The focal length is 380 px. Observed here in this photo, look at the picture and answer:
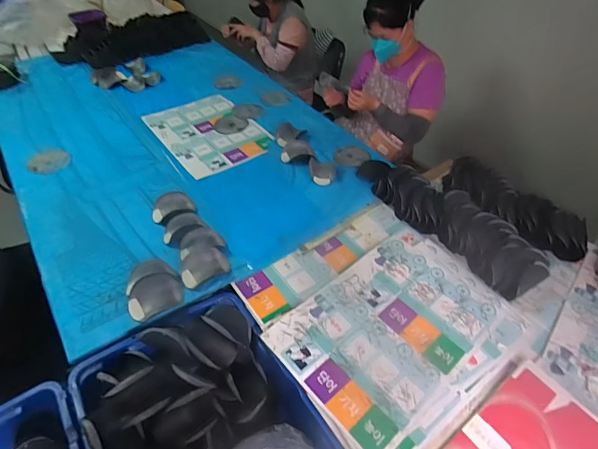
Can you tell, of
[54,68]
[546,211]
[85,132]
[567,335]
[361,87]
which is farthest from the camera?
[54,68]

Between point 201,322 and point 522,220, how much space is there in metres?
1.049

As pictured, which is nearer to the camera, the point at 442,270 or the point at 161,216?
the point at 442,270

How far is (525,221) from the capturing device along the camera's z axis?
120.6 cm

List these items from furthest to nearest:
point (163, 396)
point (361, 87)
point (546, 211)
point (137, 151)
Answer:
1. point (361, 87)
2. point (137, 151)
3. point (546, 211)
4. point (163, 396)

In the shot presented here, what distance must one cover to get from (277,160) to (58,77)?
4.745 ft

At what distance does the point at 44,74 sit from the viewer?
2137 mm

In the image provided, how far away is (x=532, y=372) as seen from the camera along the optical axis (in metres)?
0.907

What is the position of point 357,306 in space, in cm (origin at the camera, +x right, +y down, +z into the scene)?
(16.3, 22.6, 103.6)

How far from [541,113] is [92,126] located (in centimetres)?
202.4

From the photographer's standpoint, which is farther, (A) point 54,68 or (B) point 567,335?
(A) point 54,68

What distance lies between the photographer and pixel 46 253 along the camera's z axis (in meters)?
1.191

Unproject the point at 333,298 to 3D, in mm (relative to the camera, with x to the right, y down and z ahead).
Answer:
(98, 207, 1051)

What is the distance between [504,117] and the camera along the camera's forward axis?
1989 mm

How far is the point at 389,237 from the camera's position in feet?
4.062

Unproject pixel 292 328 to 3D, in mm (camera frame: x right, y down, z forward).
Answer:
(-16, 272, 984)

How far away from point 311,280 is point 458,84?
1676mm

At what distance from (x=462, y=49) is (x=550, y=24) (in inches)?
18.73

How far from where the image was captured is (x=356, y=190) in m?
1.395

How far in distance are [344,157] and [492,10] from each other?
1146 millimetres

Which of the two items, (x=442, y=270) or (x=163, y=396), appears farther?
(x=442, y=270)

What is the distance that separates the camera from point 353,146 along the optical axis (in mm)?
1634

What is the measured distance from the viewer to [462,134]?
2.206 metres
